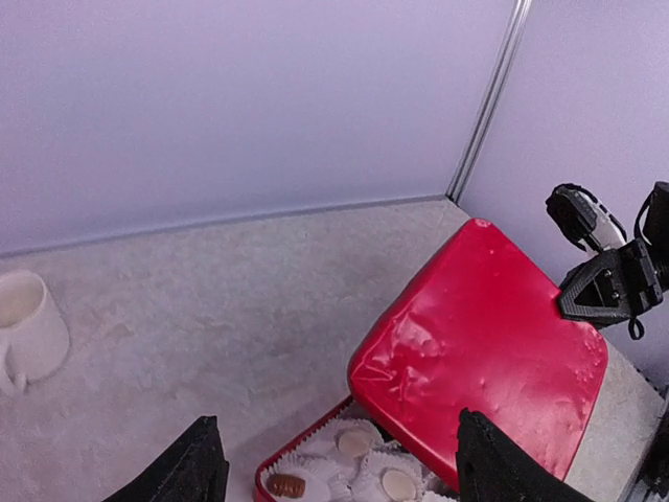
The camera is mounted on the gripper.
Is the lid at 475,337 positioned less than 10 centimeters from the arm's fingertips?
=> nope
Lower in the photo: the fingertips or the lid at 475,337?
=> the fingertips
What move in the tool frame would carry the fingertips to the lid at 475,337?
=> right: 9.4 centimeters, then down: 6.7 centimeters, then forward: 12.2 centimeters
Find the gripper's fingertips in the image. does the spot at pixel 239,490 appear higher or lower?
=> lower
